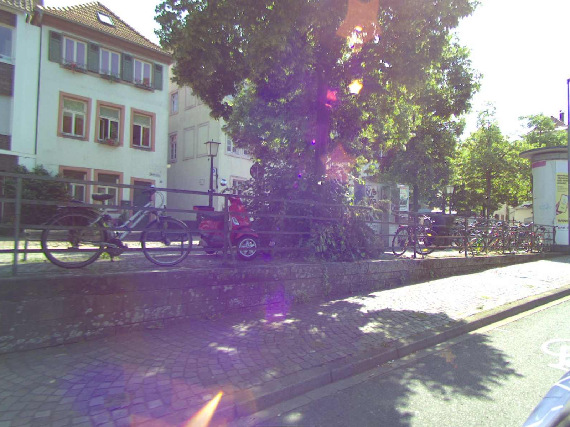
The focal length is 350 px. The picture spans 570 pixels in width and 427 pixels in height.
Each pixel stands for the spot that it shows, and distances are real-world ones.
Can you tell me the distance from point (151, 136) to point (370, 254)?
14.8m

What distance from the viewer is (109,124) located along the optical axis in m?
17.4

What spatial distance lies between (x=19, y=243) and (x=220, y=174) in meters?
18.7

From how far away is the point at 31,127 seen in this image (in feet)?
49.5

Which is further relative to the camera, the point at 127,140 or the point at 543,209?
the point at 127,140

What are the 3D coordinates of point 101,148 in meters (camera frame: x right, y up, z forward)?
(-8.83, 3.02, 16.91)

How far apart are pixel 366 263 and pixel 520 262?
7.39 metres

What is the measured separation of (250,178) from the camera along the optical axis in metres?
7.33

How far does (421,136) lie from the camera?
1774 cm

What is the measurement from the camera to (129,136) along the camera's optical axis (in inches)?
701

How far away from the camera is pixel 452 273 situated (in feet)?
28.2

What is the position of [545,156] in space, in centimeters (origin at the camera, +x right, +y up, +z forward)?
(1140, 239, 1553)

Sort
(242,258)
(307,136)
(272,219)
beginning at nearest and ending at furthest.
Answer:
(242,258), (272,219), (307,136)

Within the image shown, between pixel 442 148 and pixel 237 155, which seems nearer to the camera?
pixel 442 148

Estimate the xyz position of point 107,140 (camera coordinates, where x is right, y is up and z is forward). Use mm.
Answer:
(-8537, 3400, 16888)

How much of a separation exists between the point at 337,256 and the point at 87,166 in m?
14.4

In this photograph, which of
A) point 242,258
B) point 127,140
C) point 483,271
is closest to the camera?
point 242,258

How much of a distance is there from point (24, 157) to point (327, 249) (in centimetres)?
1483

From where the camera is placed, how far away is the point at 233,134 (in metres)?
13.6

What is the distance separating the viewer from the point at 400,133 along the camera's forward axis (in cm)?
1169

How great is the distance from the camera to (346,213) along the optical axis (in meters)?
7.33

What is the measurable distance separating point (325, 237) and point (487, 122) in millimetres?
22049

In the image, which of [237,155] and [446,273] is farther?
[237,155]
